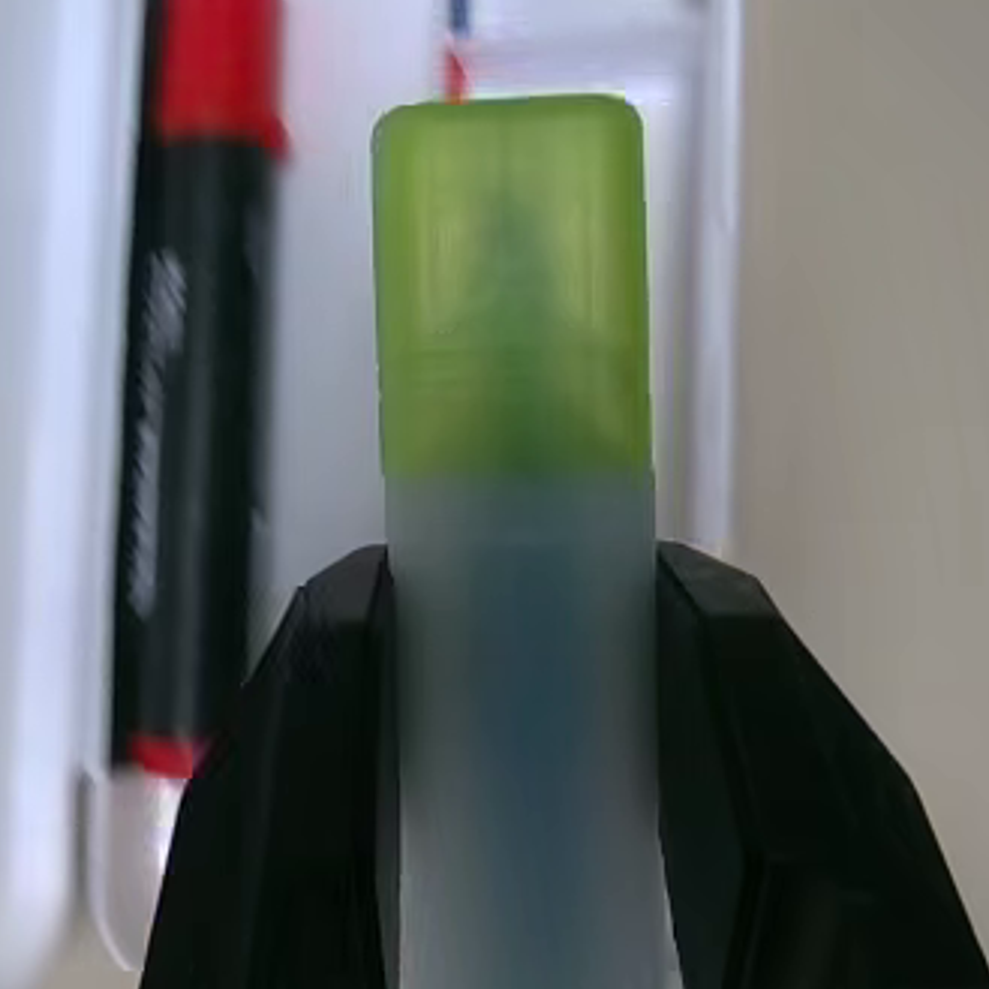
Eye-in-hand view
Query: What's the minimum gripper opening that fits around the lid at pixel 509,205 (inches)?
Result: 1.0 in.
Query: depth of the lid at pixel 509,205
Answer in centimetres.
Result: 10.6 cm.
